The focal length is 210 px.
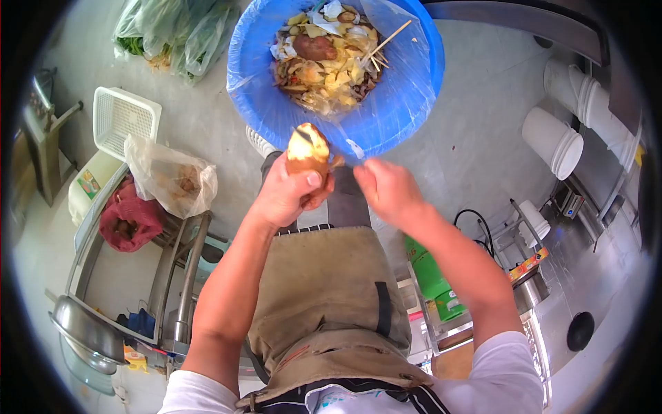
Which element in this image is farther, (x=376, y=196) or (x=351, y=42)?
(x=351, y=42)

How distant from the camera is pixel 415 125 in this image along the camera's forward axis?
41.2cm

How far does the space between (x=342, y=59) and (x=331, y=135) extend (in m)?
0.198

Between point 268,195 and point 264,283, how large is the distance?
0.850ft

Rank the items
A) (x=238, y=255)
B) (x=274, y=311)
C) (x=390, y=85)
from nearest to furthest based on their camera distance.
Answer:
(x=238, y=255), (x=274, y=311), (x=390, y=85)

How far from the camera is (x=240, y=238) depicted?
266 mm

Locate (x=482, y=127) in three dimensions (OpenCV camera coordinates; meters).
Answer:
(0.817, -0.401, 0.892)

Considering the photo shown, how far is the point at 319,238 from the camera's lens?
0.499 m

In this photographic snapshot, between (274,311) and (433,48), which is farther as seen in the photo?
(274,311)

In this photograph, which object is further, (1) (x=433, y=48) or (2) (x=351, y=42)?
(2) (x=351, y=42)

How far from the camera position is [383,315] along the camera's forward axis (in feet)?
1.273

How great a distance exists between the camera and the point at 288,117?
463 mm

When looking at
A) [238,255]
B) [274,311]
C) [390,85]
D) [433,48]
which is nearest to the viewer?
[238,255]

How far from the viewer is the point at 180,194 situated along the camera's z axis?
83.4 cm

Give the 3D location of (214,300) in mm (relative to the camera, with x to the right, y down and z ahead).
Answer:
(-165, 139, 242)

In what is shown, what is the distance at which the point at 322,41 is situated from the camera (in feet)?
1.301

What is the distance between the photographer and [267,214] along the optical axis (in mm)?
259

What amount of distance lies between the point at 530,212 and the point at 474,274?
95.45 inches

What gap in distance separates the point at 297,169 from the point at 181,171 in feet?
2.977

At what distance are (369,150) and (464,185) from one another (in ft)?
3.591

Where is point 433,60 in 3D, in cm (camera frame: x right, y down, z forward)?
(20.1, -27.8, 31.7)

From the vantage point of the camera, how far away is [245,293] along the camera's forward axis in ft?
0.882

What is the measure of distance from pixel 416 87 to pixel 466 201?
1245mm
